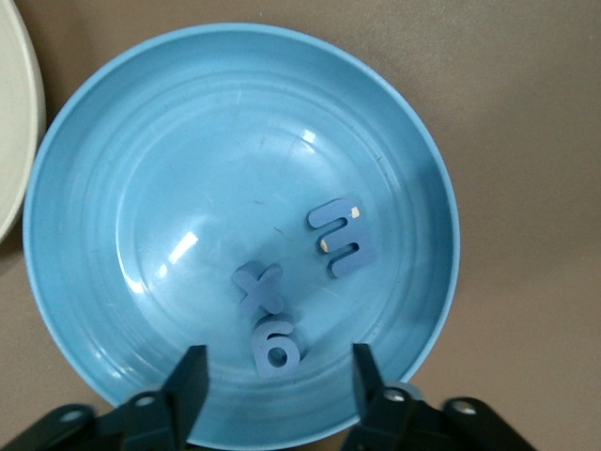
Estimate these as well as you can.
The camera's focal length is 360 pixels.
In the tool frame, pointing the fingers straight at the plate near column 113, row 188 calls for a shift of 84 mm to the left and 77 mm up.
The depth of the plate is 180 mm.
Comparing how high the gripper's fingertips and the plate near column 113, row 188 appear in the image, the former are lower.
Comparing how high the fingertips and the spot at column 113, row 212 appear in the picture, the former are lower.
